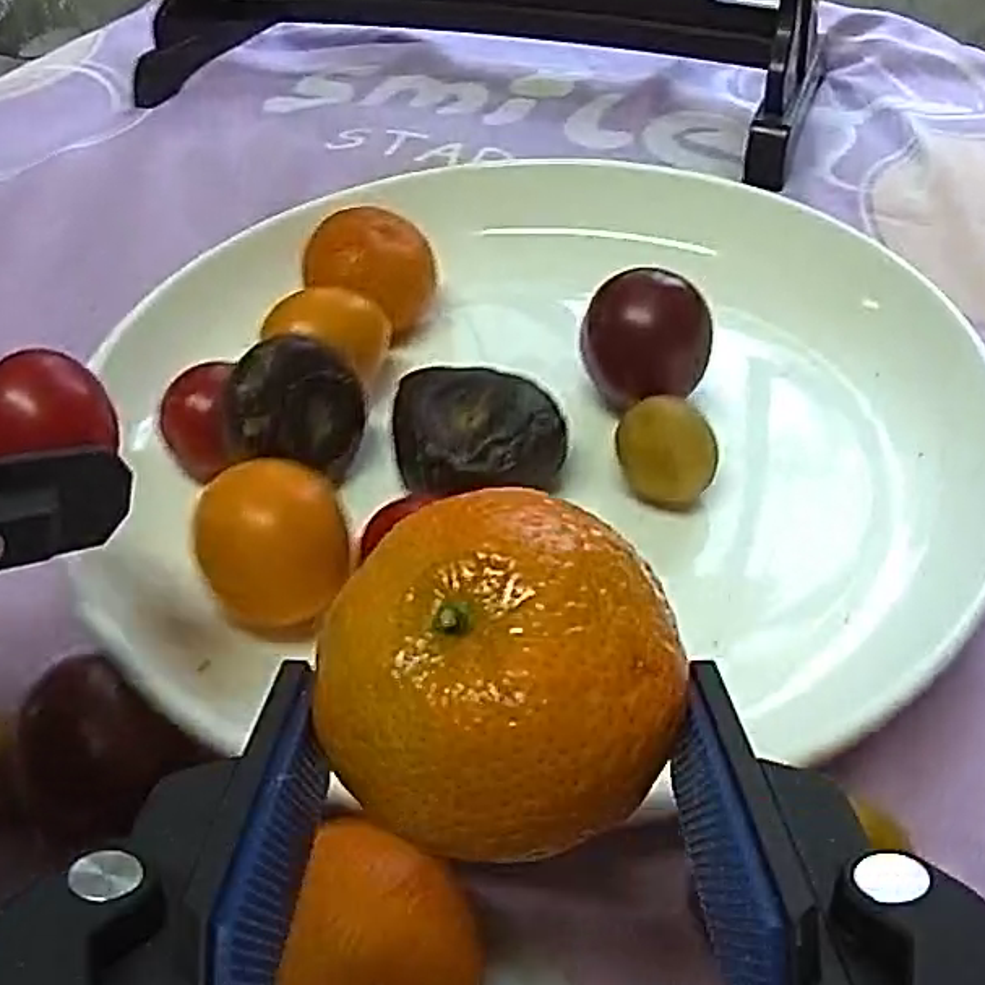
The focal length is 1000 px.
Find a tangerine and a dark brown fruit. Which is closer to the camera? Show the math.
Tangerine: pixel (500, 666), depth: about 10.0 cm
Dark brown fruit: pixel (464, 432), depth: about 24.9 cm
Compare the depths: 10.0 < 24.9
Closer: tangerine
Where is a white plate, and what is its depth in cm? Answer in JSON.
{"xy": [843, 557], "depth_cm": 23.8}
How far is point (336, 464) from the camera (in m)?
0.26
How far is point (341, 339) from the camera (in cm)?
27.7
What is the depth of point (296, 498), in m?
0.22
